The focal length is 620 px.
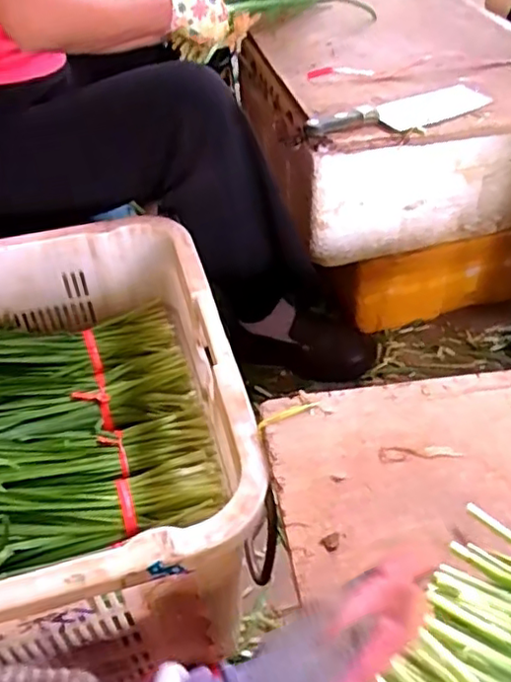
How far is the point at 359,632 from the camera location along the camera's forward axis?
29.8cm

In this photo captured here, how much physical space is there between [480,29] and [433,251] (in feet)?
1.27

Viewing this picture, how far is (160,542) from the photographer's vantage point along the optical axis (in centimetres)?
47.0

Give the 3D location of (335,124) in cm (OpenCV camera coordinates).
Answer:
(10.3, -27.6, 78.7)

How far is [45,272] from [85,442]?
24.6cm

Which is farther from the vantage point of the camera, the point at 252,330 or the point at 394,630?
the point at 252,330

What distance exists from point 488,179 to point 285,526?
72.1 centimetres

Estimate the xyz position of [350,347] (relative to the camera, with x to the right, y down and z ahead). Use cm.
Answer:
(16.0, 1.1, 105.6)

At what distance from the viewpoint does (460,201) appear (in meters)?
0.98

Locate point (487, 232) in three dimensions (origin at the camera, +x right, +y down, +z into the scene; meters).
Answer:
(0.391, -0.183, 1.054)

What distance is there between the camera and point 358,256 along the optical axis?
99.8 centimetres

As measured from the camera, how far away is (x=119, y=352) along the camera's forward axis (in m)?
0.79

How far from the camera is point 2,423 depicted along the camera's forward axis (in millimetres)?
692

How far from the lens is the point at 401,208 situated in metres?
0.95

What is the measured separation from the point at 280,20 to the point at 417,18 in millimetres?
245

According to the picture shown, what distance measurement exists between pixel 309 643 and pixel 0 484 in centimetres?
42.2

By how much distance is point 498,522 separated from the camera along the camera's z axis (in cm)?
45.1

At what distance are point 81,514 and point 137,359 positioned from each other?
0.698 ft

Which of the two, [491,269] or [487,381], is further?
[491,269]

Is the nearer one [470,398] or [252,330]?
[470,398]

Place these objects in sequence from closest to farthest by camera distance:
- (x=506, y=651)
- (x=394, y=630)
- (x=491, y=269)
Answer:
(x=394, y=630) → (x=506, y=651) → (x=491, y=269)

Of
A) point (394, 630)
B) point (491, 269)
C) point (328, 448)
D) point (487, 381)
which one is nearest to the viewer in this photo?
point (394, 630)

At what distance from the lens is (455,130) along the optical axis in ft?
2.62
